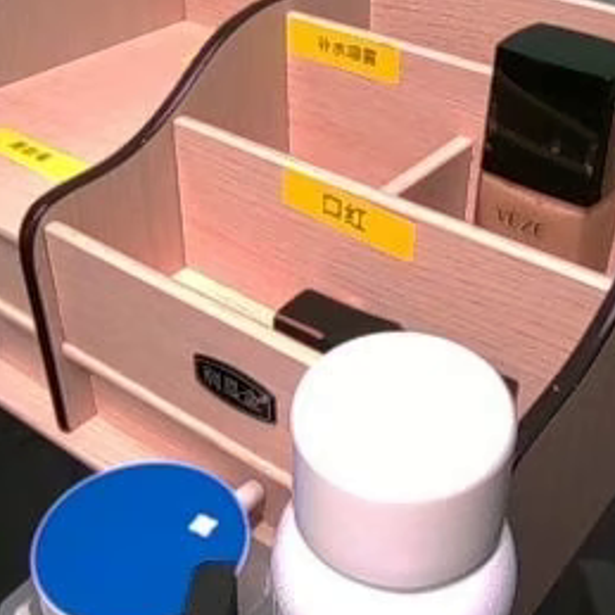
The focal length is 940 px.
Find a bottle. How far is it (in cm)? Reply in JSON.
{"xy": [395, 561], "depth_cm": 13.9}
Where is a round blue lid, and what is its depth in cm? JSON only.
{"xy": [119, 547], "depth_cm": 23.1}
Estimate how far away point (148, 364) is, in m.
0.284
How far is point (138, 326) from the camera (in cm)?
27.6
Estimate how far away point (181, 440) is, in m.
0.301
